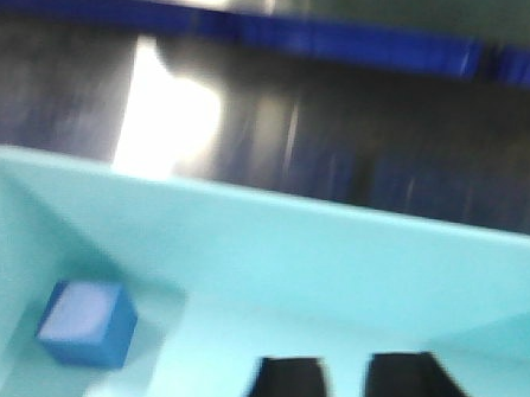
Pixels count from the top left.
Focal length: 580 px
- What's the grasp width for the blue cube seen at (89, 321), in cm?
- about 4.8cm
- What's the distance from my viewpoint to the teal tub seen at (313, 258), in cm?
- about 29.2cm
